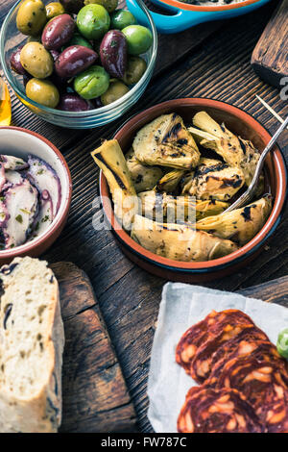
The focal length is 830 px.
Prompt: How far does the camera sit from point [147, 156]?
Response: About 50.5 centimeters

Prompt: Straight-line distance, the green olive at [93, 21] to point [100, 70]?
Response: About 3.0 centimeters

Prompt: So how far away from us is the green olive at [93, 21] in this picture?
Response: About 50.4 centimeters

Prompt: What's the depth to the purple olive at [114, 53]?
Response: About 50.1 centimeters

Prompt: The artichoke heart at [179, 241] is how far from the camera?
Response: About 48.3 centimeters

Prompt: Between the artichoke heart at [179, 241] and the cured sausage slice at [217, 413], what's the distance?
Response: About 9.9 centimeters

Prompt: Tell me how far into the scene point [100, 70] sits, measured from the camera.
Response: About 50.4 centimeters

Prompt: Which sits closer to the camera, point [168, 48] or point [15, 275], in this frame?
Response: Point [15, 275]

